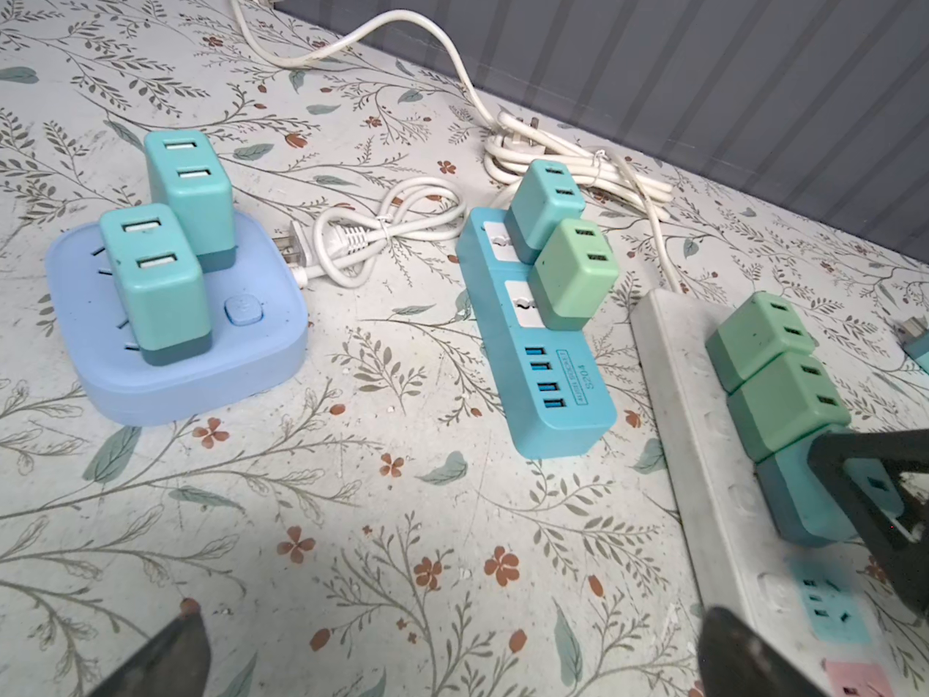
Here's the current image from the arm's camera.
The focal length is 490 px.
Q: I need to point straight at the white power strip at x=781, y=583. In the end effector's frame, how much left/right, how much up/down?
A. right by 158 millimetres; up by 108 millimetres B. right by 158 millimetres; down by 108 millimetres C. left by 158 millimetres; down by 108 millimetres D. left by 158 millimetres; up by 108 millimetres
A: B. right by 158 millimetres; down by 108 millimetres
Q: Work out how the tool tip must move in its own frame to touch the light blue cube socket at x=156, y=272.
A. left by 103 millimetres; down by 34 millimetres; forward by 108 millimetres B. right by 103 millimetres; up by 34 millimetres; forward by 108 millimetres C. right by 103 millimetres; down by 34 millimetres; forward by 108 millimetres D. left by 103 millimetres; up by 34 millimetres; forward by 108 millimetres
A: D. left by 103 millimetres; up by 34 millimetres; forward by 108 millimetres
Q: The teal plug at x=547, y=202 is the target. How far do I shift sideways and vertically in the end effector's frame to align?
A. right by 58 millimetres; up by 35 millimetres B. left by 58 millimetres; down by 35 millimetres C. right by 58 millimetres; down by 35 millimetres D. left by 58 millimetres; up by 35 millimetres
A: A. right by 58 millimetres; up by 35 millimetres
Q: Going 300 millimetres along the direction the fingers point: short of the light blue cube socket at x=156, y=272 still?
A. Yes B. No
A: B. No
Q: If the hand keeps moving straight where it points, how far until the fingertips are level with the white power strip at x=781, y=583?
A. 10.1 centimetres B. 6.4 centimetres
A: A. 10.1 centimetres
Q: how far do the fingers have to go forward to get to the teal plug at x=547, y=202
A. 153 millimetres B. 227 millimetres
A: B. 227 millimetres
